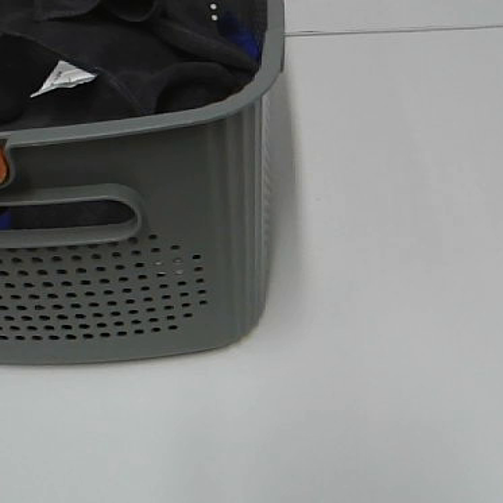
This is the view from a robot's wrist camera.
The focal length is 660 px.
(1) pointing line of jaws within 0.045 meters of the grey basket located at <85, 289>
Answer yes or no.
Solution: no
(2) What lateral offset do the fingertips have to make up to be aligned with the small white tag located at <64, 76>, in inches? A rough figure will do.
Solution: left 5 inches
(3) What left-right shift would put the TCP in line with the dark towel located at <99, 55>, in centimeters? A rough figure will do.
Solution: left 10 centimeters
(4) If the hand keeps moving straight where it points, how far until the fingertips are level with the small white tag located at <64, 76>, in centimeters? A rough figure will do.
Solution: roughly 34 centimeters
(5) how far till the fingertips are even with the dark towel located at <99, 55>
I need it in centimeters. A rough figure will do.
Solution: roughly 40 centimeters
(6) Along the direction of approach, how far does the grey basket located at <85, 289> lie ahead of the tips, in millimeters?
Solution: roughly 244 millimeters
